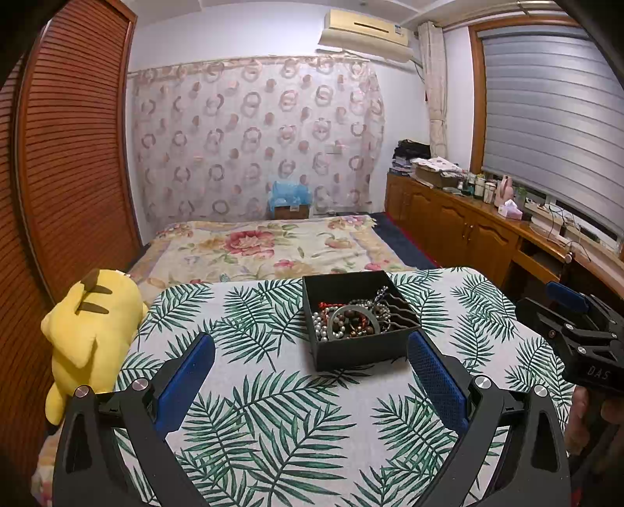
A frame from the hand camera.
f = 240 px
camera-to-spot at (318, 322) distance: 31.2 centimetres
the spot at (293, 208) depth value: 198.5 centimetres
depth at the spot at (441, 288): 41.7 centimetres
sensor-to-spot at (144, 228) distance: 189.1 centimetres
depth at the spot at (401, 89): 178.3 centimetres
